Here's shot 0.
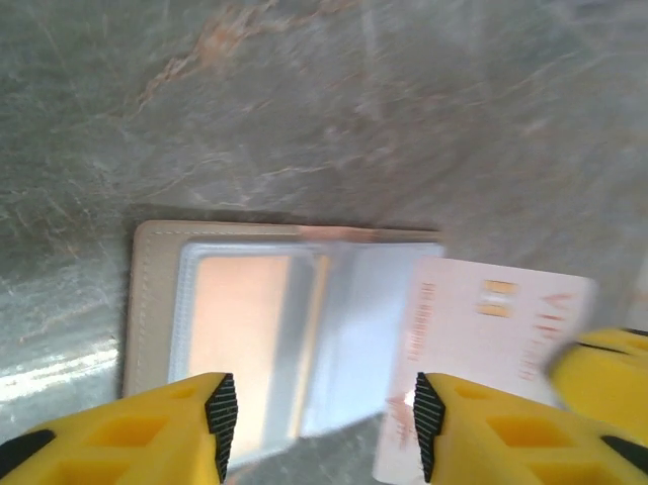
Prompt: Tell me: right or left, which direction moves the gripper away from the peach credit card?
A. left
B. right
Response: A.

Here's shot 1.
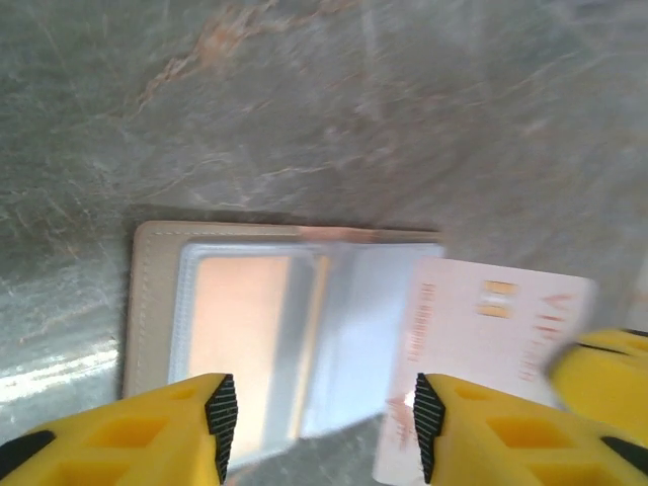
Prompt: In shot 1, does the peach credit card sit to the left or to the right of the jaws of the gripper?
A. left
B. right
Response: B.

